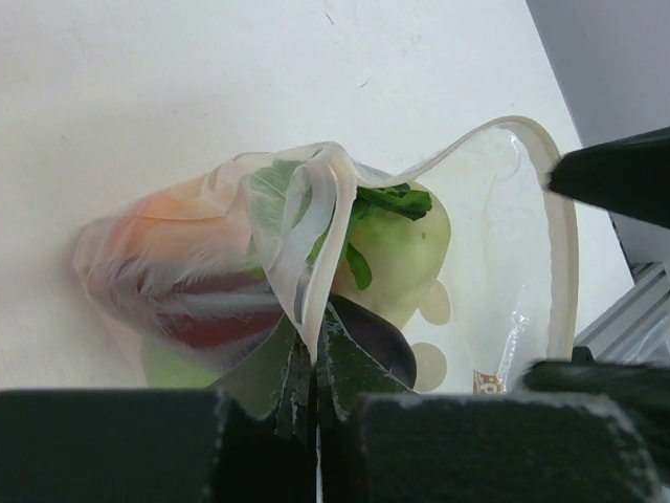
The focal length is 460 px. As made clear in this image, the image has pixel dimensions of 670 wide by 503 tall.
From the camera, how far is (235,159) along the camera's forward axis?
0.358 m

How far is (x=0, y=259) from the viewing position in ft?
0.925

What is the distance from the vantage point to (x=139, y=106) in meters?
0.333

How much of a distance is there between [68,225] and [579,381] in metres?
0.314

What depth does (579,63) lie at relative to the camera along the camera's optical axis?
57.7 centimetres

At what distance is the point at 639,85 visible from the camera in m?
0.550

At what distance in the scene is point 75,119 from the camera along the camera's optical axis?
1.022 feet

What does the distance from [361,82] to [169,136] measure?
7.40 inches

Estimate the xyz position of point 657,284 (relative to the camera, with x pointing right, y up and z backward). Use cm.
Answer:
(43.0, -4.4, -61.4)

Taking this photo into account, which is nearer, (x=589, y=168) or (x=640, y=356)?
(x=589, y=168)

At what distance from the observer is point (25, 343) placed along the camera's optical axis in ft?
0.930

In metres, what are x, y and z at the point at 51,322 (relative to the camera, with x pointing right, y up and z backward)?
(-0.188, -0.047, -0.292)

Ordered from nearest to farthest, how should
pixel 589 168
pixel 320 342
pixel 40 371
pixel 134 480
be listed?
pixel 134 480, pixel 320 342, pixel 589 168, pixel 40 371

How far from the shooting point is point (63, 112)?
0.308 m

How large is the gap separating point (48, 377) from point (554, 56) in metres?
0.651

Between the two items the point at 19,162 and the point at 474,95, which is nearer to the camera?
the point at 19,162

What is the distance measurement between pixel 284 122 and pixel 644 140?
0.295m
